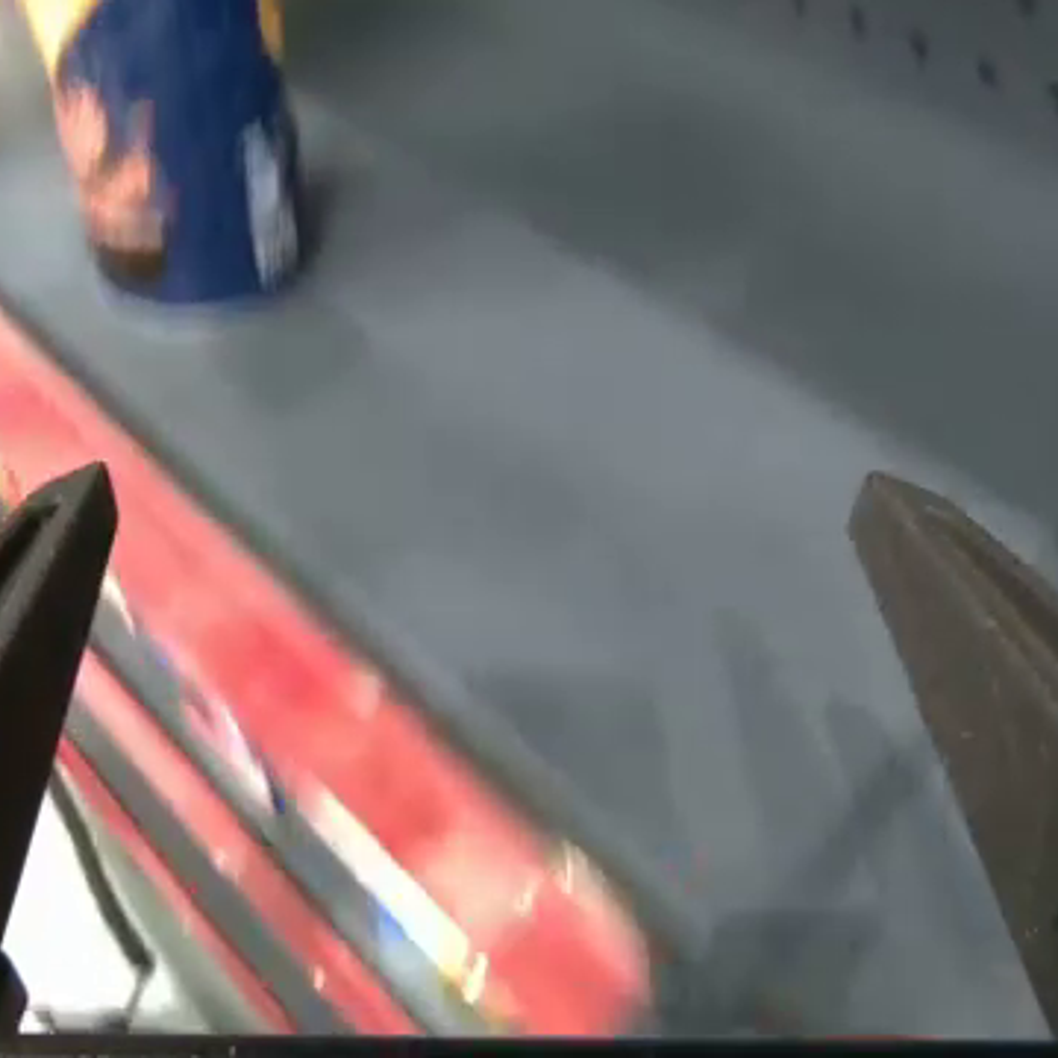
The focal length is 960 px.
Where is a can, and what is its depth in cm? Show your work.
Position in the image: (174, 121)
Edges: (65, 160), (291, 127)
Span in the image = sqrt((291 - 65)^2 + (160 - 127)^2) = 228 px
True span ≈ 5.9 cm
Distance = focal length * true span / span in the image = 960 * 5.9 / 228 = 24.8 cm
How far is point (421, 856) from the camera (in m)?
0.20
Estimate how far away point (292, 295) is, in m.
0.29
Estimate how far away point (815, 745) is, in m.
0.20
